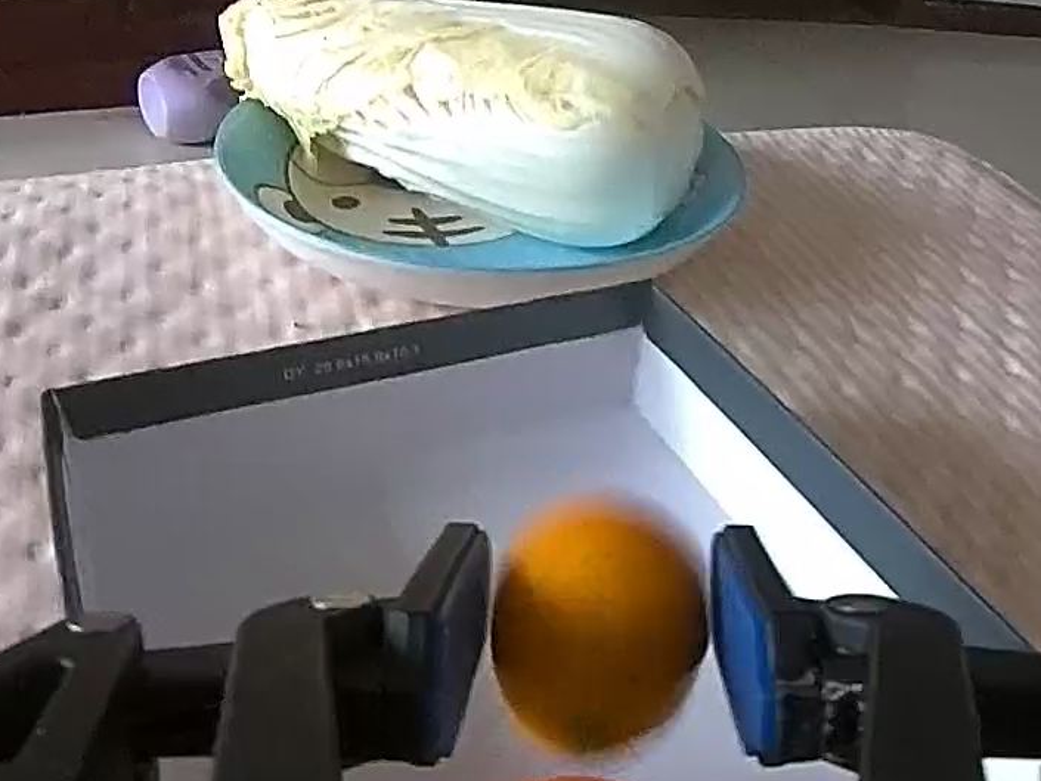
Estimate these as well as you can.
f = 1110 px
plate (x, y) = [694, 241]
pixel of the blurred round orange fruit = [601, 628]
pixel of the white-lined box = [340, 470]
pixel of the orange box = No orange box in this image
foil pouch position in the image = Not in this picture
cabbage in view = Yes
